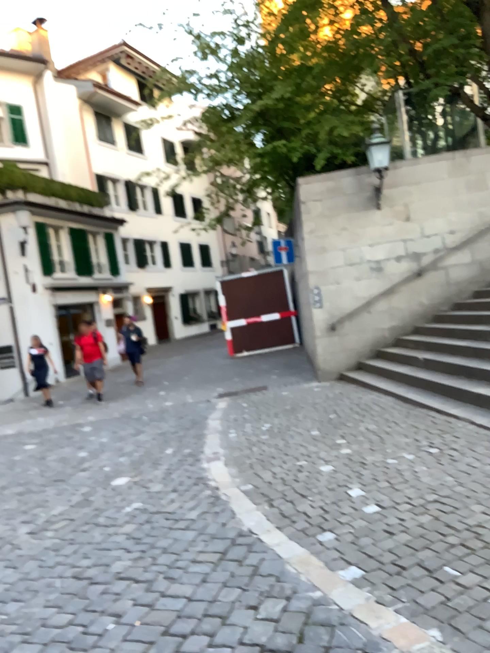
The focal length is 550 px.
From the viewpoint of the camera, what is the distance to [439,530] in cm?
310

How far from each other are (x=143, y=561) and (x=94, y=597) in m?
0.40

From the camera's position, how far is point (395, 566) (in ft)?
9.16

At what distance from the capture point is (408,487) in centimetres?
381

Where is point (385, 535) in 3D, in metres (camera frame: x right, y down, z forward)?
(0.81, 1.24, 3.15)

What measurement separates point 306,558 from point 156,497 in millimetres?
1821

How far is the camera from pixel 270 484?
4383 mm

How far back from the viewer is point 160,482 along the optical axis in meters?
4.90

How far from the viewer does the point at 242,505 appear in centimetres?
405

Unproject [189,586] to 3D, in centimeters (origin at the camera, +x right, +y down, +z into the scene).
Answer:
(-29, 141, 291)

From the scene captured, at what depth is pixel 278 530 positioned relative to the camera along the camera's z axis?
3482mm

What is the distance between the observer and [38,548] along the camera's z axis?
374cm

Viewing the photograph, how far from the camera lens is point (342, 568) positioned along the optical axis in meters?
2.86

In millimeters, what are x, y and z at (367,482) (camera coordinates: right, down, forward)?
(908, 1195, 4035)
